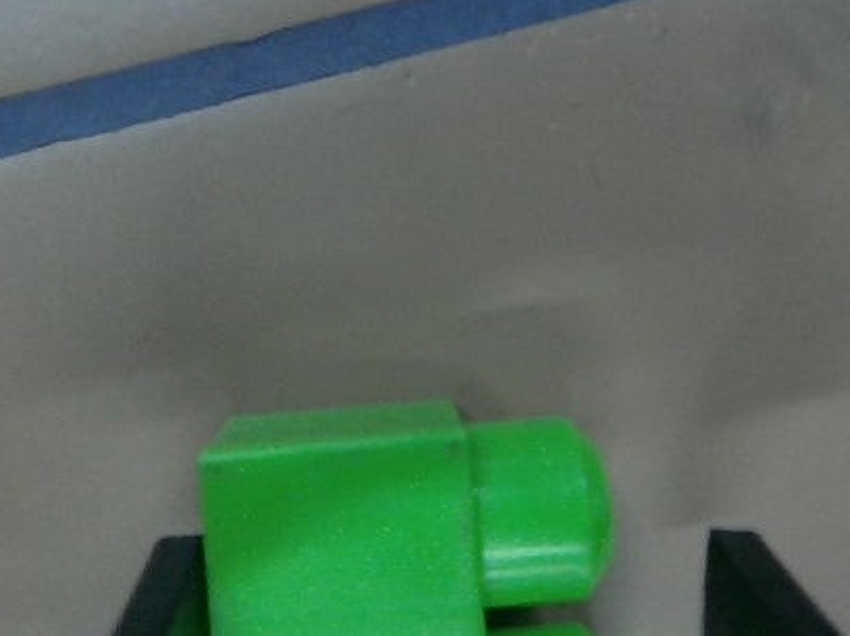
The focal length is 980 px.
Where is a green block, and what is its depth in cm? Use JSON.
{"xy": [368, 529], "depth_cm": 13.5}
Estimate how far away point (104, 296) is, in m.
0.171
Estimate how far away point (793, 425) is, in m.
0.169
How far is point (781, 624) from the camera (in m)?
0.121
